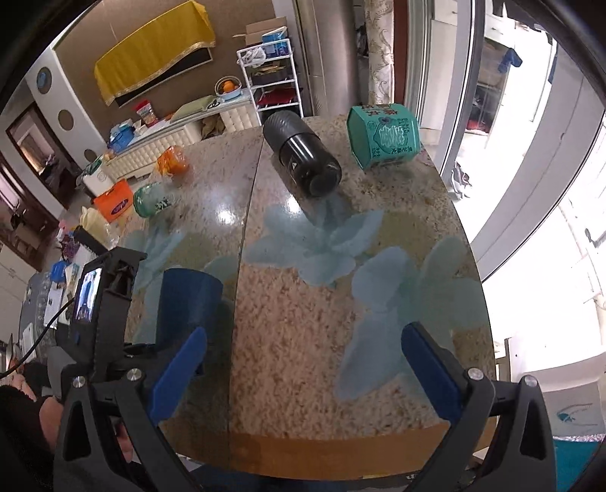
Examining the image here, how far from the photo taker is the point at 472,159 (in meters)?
1.328

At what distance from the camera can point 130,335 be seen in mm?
278

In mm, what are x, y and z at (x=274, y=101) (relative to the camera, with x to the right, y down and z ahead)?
(-217, -1082, 1337)

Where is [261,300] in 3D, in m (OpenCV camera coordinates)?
(-0.053, 0.053, 0.279)

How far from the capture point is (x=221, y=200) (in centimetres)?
37.5

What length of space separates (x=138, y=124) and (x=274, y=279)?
7.567 ft

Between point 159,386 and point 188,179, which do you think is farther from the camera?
point 188,179

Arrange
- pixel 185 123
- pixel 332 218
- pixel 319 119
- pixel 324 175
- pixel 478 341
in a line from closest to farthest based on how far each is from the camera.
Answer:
pixel 478 341 → pixel 324 175 → pixel 332 218 → pixel 319 119 → pixel 185 123

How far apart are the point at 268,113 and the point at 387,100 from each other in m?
0.855

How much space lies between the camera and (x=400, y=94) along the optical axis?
1153mm

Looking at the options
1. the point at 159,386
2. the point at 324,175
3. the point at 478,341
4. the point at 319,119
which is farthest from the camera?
the point at 319,119

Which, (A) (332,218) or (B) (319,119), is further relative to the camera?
(B) (319,119)

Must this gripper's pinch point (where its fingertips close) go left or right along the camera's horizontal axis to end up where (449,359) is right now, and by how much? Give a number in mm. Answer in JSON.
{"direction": "right", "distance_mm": 58}

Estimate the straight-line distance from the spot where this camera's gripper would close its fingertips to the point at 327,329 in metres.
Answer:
0.132

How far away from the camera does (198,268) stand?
0.315 meters

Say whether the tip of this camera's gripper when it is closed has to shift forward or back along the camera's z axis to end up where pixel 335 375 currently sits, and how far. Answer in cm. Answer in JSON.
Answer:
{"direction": "forward", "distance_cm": 9.6}

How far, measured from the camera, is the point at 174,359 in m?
0.076

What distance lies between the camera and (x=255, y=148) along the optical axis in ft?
1.433

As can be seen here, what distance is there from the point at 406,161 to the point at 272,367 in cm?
38.0

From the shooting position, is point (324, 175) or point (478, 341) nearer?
point (478, 341)

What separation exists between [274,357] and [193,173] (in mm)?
406

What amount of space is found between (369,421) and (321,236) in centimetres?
23.7

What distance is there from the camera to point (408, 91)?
111.2 cm

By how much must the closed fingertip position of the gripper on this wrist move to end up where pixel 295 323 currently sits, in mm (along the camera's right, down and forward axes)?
(-12, 39, 130)

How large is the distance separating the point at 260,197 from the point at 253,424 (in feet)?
1.067

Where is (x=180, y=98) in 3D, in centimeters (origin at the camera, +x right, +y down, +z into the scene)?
(-107.5, -137.9, 143.8)

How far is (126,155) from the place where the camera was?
62.00 inches
